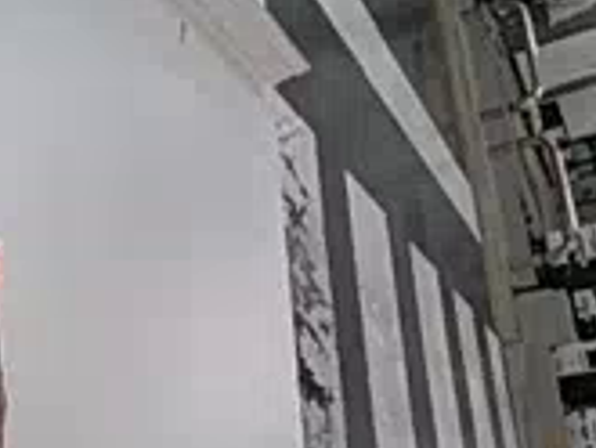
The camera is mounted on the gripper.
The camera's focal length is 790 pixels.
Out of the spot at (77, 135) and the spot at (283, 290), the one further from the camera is the spot at (283, 290).
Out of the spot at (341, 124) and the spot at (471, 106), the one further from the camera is the spot at (471, 106).
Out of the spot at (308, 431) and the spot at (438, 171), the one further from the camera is the spot at (438, 171).
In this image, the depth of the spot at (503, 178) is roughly 8.2 meters.
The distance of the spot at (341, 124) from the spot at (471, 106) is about 3.8 meters.
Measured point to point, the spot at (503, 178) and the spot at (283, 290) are 7.9 meters apart.
